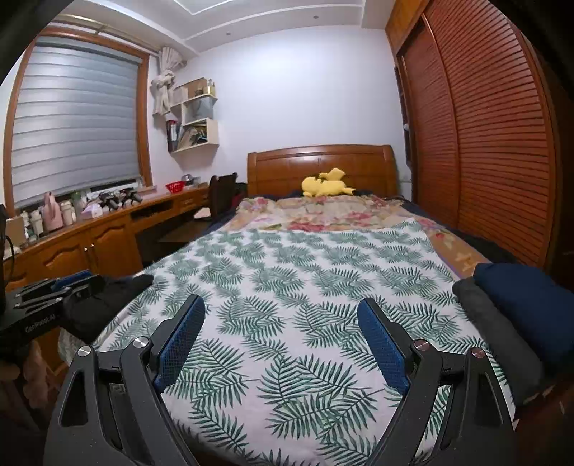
<question>Find which of the spot at (295,167) and the spot at (373,342) lies farther from the camera.</question>
<answer>the spot at (295,167)</answer>
<question>Looking at this photo, is the spot at (273,268) or the spot at (404,155) farther from where the picture was taken?</question>
<answer>the spot at (404,155)</answer>
<question>Which sits closer to the camera, the spot at (180,123) or the spot at (253,220), in this frame?</question>
<answer>the spot at (253,220)</answer>
